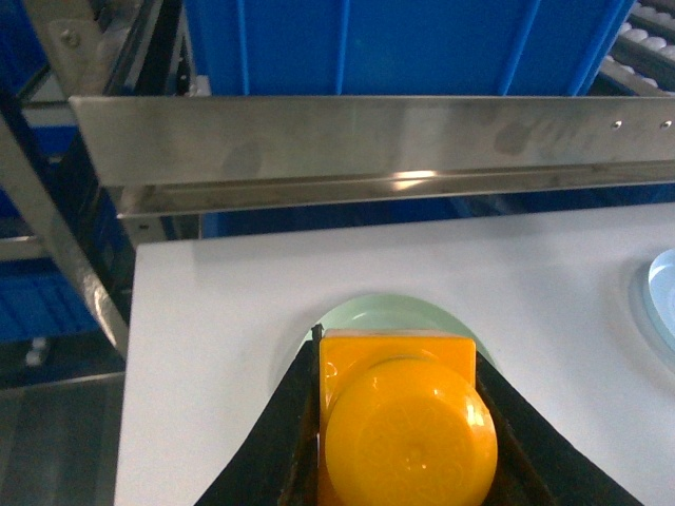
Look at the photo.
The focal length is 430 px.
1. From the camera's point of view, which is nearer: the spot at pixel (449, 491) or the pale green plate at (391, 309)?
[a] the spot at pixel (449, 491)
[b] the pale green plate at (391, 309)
[a] the spot at pixel (449, 491)
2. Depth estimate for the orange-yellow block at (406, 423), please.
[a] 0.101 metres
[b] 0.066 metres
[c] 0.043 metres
[b] 0.066 metres
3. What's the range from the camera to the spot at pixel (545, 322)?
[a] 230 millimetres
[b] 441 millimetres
[b] 441 millimetres
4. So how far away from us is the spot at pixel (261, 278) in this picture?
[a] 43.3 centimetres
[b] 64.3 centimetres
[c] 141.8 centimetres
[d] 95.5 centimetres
[a] 43.3 centimetres
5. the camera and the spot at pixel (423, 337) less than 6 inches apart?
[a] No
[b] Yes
[b] Yes
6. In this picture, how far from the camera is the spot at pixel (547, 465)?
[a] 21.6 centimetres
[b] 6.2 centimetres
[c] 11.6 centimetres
[b] 6.2 centimetres
